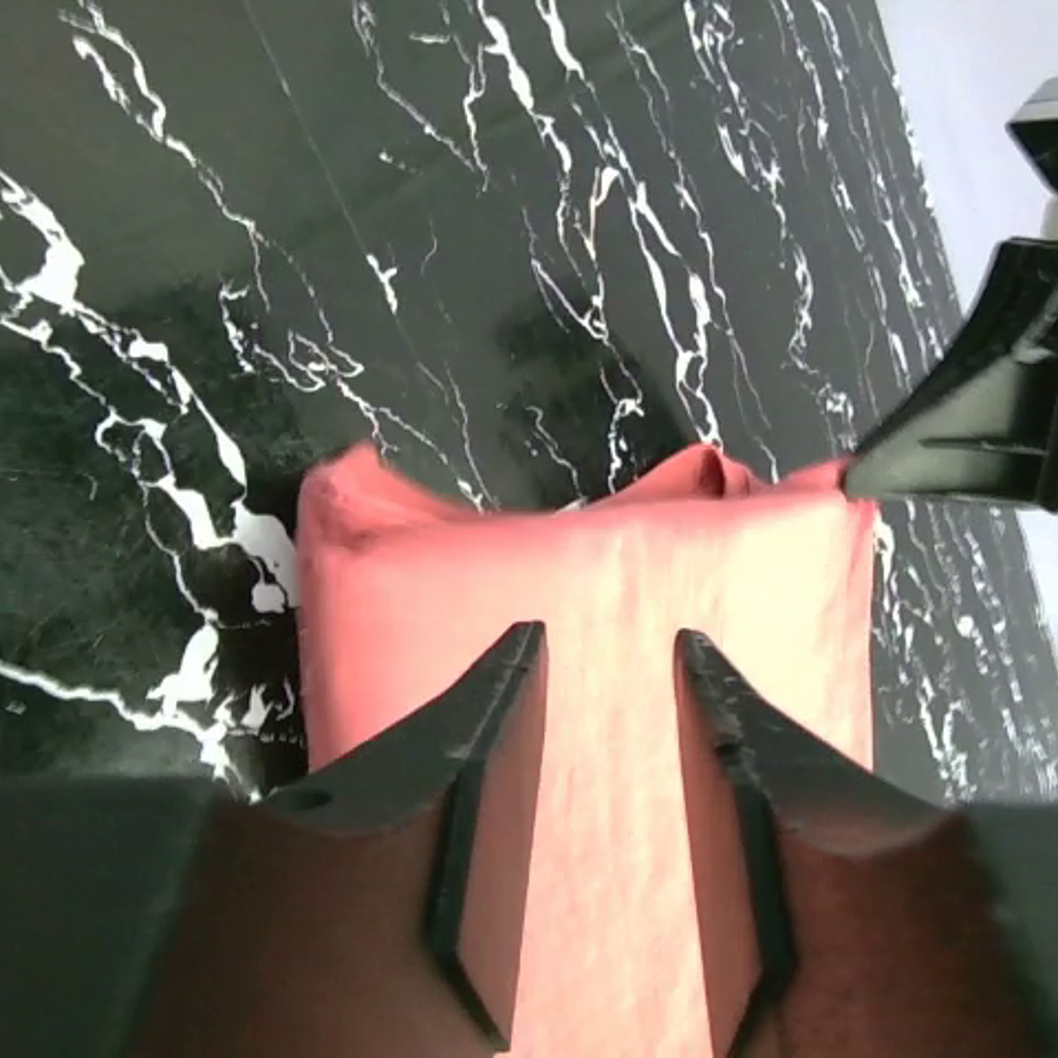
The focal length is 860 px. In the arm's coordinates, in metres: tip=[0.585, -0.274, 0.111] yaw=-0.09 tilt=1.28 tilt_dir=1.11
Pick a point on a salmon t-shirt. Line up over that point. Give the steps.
Salmon t-shirt: pixel (419, 578)
Going straight down, the gripper lands at: (372, 667)
Offset right in the image: about 0.008 m
Offset up in the image: about 0.021 m
Image right, in the arm's axes = (cos(yaw), sin(yaw)) = (cos(-0.09), sin(-0.09)) = (0.996, -0.090)
Image up, in the arm's axes = (-sin(yaw), cos(yaw)) = (0.090, 0.996)
Move = offset right * image right + offset up * image up = 0.008 * (0.996, -0.090) + 0.021 * (0.090, 0.996) = (0.010, 0.020) m
Goal = tip + move = (0.585, -0.274) + (0.010, 0.020) = (0.595, -0.254) m
Distance to move = sqrt(0.010^2 + 0.020^2) = 0.022 m
Already lined up (within 0.02 m)? 0.022 >= 0.02, so no
